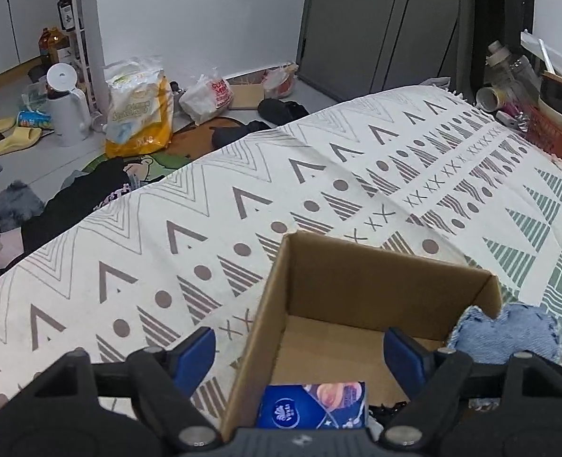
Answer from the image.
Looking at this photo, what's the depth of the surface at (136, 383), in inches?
Approximately 3.1 in.

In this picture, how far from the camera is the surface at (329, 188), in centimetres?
It's 40.8 cm away.

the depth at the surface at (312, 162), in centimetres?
Somewhere near 43.4 cm.

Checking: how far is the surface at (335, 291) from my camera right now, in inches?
The camera is 10.6 in from the surface at (335, 291).

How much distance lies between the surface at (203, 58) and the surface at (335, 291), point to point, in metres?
The distance is about 1.308 m.

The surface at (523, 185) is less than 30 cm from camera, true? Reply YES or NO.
NO

